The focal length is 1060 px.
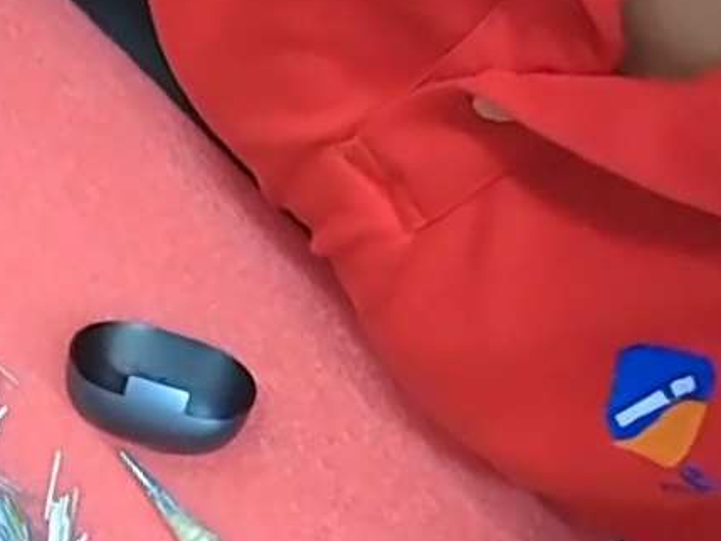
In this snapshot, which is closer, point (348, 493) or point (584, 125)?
point (584, 125)

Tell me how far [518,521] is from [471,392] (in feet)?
0.32

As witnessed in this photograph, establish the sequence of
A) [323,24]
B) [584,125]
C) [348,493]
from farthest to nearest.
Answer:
[348,493]
[323,24]
[584,125]

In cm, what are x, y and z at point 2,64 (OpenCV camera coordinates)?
(-12.3, -7.2, 35.8)

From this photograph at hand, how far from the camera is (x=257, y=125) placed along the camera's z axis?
0.957 feet

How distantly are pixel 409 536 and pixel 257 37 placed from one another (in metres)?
0.17

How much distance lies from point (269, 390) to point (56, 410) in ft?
0.23

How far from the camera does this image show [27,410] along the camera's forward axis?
0.32 metres

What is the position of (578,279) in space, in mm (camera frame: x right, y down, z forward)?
(48, 2, 253)

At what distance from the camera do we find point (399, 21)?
0.828ft

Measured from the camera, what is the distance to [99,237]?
34.8cm

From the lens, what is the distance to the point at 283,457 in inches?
13.46

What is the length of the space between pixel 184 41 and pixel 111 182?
79 mm

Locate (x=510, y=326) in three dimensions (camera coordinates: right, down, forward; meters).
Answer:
(0.035, 0.014, 0.264)

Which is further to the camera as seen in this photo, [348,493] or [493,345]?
[348,493]

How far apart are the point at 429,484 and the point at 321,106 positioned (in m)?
0.14

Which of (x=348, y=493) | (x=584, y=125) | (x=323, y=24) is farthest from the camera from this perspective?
(x=348, y=493)

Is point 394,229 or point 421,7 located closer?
point 421,7

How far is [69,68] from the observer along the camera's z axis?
36.3 cm

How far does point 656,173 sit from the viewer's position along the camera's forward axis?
8.39 inches

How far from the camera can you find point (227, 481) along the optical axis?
1.102 feet

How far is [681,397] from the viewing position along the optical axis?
238mm

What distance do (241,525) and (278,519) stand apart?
12 millimetres
